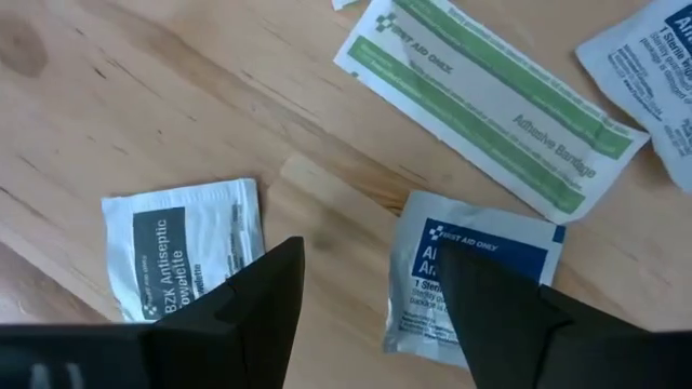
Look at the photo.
In this frame rotated by 180 degrees, is the white packet at column 184, row 230 to the left or right of the narrow green-and-white packet at column 505, row 113?
[A] left
[B] right

B

Relative to the white packet at column 184, row 230, which way, right or left in the camera view, is the gripper's sideways misalignment?
[A] right
[B] left

A

Does the narrow green-and-white packet at column 505, row 113 appear somewhere other than left of the photo's centre?
[A] yes
[B] no

A

